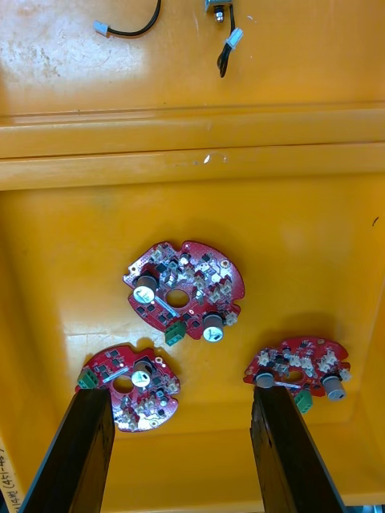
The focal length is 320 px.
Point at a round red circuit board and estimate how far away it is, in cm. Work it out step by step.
Pixel: (310, 361)
Edge pixels: (250, 364), (349, 367)
Span in pixels = √((349 - 250)² + (367 - 364)²) = 99 px
Actual span ≈ 9.0 cm
Distance from the camera = focal length · actual span / span in pixels = 320 · 9.0 / 99 = 29.1 cm
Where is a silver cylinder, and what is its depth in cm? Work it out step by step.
Pixel: (333, 387)
Edge pixels: (326, 392), (341, 385)
Span in pixels = √((341 - 326)² + (392 - 385)²) = 17 px
Actual span ≈ 1.5 cm
Distance from the camera = focal length · actual span / span in pixels = 320 · 1.5 / 17 = 28.2 cm
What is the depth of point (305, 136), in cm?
15.3
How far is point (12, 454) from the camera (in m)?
0.24
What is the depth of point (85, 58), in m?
0.19
